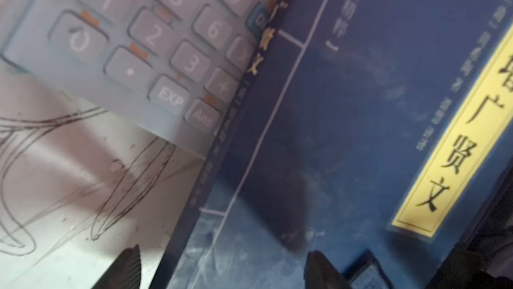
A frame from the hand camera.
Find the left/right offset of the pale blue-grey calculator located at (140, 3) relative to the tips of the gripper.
left: 2.0 cm
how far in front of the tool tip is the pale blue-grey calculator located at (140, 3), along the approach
about 0.8 cm
